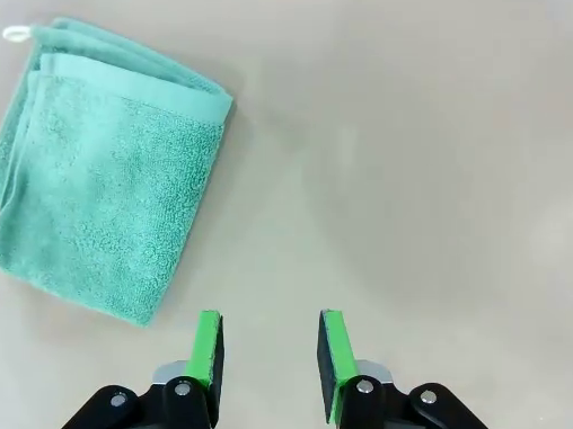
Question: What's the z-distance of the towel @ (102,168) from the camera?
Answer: 274 mm

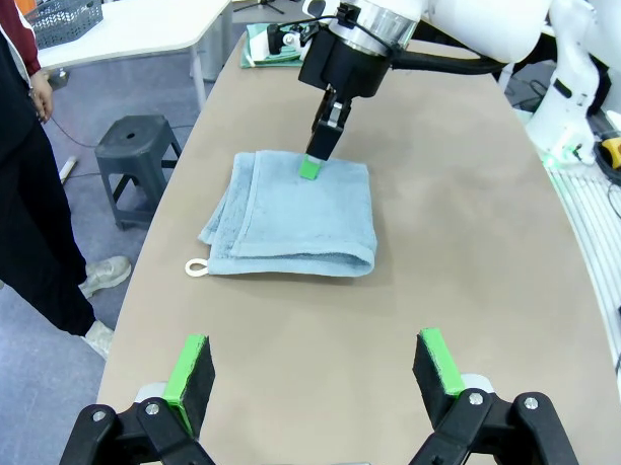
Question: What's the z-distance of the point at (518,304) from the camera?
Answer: 385 mm

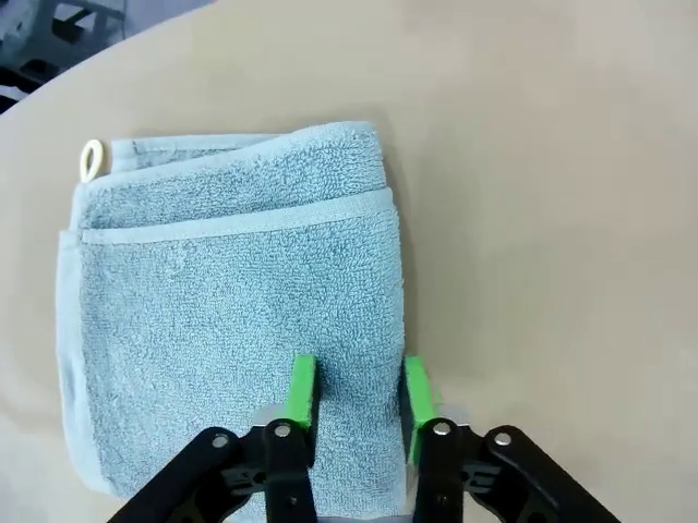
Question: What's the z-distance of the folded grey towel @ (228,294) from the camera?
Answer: 168 mm

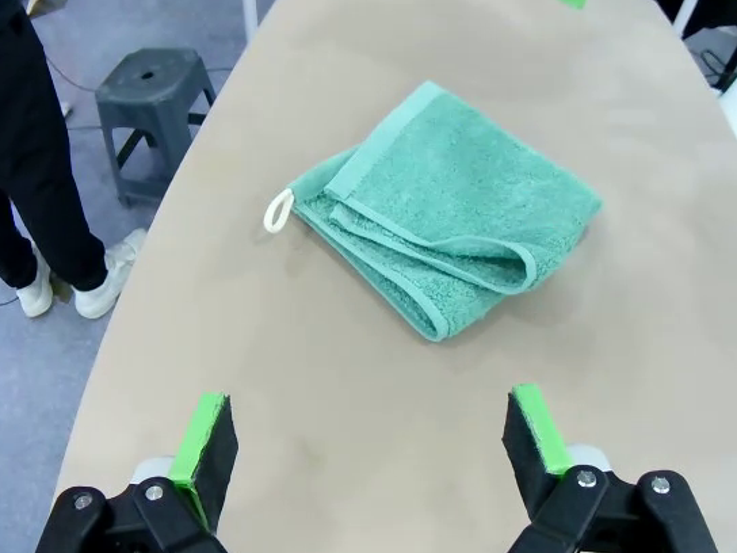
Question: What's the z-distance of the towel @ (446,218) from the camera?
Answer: 351 mm

